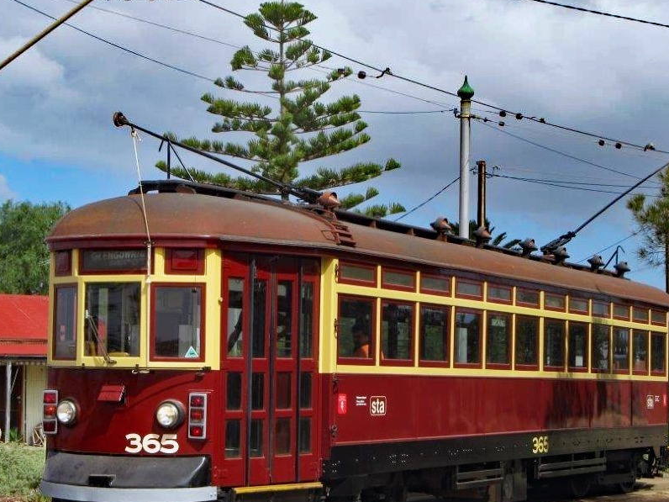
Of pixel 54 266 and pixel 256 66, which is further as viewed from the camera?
pixel 256 66

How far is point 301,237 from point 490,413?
4537 mm

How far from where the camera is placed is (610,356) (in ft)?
61.7

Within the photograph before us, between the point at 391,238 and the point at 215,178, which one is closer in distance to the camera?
the point at 391,238

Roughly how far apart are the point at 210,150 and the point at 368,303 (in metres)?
26.4

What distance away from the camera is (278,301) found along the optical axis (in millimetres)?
11750

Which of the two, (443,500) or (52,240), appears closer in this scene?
(52,240)

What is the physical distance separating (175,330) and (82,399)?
1.09 m

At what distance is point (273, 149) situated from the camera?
127 feet

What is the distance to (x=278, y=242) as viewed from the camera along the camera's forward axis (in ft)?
38.3

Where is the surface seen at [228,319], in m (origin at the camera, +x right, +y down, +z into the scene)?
(-0.99, 0.64, 11.31)

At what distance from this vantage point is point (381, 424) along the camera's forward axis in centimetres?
1290

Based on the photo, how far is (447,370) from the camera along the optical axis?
14203 mm

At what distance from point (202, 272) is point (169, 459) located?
1723mm

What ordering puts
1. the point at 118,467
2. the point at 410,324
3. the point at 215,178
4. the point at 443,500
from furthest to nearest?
the point at 215,178 → the point at 443,500 → the point at 410,324 → the point at 118,467

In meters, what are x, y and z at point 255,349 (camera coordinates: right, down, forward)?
(-0.75, 0.93, 11.48)

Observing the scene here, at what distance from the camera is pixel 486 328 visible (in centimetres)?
1513

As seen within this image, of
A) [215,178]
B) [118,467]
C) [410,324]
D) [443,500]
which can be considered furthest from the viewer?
[215,178]

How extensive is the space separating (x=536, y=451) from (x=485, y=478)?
4.73 ft

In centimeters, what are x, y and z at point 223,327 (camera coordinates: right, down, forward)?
(-103, 71, 1124)

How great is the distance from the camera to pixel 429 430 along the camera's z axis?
45.6ft

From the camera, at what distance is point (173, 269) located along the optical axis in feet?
36.9

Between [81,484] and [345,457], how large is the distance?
275 centimetres
